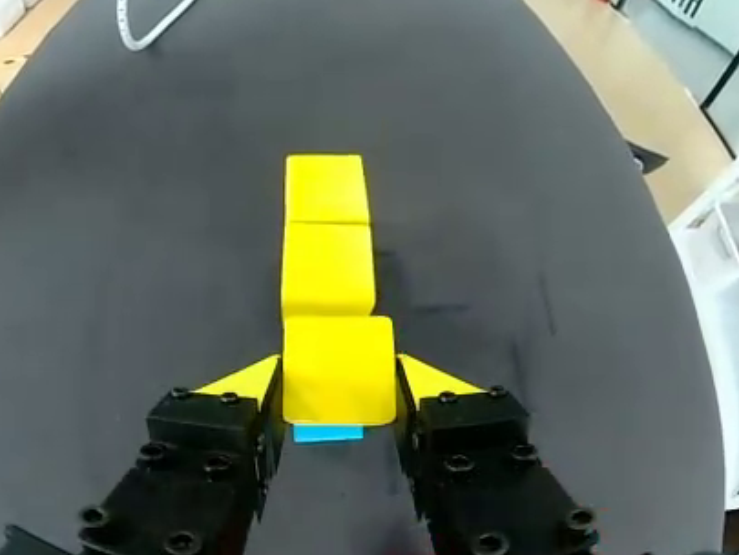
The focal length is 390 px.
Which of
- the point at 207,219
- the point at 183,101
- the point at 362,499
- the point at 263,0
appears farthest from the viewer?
the point at 263,0

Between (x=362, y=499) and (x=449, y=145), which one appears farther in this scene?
(x=449, y=145)

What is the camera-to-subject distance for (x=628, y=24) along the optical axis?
2599 millimetres

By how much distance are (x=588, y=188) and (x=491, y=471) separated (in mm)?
293

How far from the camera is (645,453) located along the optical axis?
0.20 meters

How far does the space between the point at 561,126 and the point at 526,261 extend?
170mm

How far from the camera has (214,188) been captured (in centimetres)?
23.2

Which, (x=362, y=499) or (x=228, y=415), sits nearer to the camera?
(x=228, y=415)

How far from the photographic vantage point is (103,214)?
0.21 m

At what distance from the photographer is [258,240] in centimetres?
22.2

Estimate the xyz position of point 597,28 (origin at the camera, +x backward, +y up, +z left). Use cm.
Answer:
(-228.6, 196.7, -195.4)

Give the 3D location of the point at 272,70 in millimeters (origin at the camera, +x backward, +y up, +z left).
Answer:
(-287, 175, 82)

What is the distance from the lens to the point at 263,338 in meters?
0.20

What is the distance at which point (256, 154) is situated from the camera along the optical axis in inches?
9.75

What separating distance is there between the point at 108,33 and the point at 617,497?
0.62m

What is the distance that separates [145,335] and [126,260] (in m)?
0.05

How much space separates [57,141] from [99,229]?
111 mm

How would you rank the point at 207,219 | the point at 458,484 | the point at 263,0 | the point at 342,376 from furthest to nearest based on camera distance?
the point at 263,0 > the point at 207,219 > the point at 342,376 > the point at 458,484

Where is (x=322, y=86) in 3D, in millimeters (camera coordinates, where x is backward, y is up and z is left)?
(-287, 156, 38)

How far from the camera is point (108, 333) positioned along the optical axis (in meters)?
0.18

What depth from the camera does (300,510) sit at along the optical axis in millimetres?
166

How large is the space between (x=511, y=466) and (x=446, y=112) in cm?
28.7

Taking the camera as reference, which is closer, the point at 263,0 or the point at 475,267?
the point at 475,267
